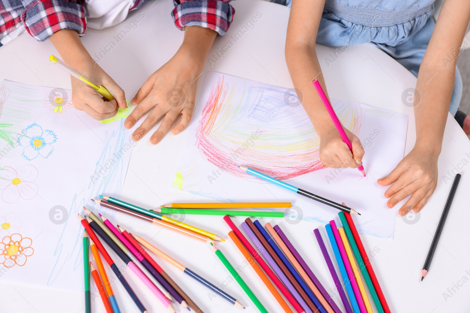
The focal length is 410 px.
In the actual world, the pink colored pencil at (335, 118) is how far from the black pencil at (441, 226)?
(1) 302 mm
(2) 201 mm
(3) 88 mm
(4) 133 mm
(2)
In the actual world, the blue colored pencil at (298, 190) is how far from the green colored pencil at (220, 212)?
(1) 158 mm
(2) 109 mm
(2)
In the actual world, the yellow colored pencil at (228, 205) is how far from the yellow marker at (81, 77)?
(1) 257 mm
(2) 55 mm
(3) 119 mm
(1)
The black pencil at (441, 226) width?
7 mm
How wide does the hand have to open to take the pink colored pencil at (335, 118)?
7 mm
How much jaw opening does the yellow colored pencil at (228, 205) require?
7 mm
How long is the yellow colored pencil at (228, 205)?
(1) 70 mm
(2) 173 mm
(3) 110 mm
(2)
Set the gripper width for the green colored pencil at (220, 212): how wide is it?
6 mm
